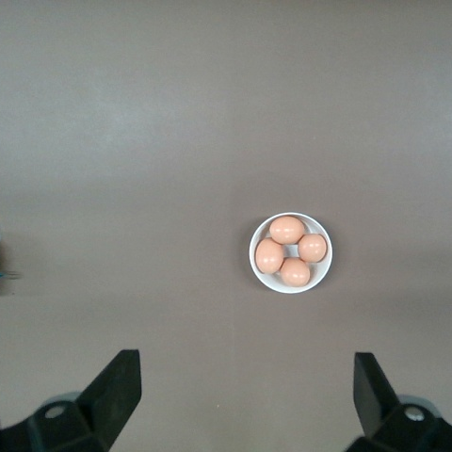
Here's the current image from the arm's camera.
> Distance between end-effector fingertips and the white bowl @ (x=319, y=268) in inches?
15.0 inches
> What is the two-direction offset between the gripper axis and the brown egg @ (x=285, y=228) in inches?
right: 1.2 inches and up: 0.7 inches
